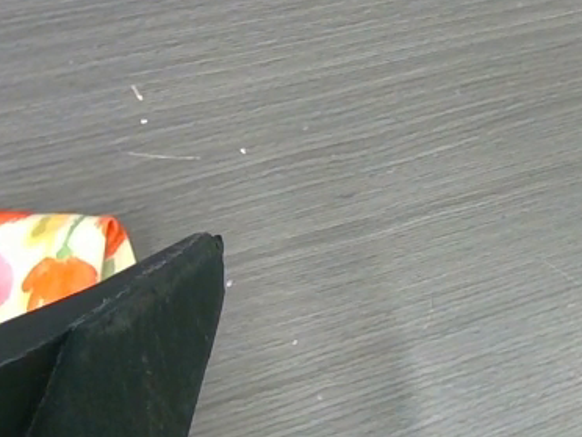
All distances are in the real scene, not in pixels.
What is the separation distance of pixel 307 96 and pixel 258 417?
17.3 cm

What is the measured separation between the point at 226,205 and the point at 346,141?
7.4 cm

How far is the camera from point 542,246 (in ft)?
1.190

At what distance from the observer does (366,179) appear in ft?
1.233

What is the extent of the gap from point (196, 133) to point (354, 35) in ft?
0.355

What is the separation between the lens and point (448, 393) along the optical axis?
1.137 feet

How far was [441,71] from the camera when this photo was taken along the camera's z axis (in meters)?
0.391

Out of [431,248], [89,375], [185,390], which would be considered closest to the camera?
[89,375]

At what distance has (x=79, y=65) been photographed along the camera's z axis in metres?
0.398

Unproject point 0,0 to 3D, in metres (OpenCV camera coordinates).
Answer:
(-0.159, -0.123, 0.409)

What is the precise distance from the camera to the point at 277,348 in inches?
14.02

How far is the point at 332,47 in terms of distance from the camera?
1.302 ft

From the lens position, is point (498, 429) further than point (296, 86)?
No

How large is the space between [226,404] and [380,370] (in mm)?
77

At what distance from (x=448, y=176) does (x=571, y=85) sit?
10.1cm

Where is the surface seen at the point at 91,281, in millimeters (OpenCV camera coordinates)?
(-84, 26, 319)

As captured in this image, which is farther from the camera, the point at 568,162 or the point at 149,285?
the point at 568,162

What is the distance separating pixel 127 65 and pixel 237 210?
10.5 cm

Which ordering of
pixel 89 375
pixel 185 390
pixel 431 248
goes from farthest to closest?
pixel 431 248, pixel 185 390, pixel 89 375

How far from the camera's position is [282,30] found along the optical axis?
1.313ft

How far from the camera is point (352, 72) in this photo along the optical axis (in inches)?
15.46

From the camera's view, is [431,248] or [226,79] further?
[226,79]

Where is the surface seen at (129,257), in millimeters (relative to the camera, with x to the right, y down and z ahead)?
(-75, 18, 350)
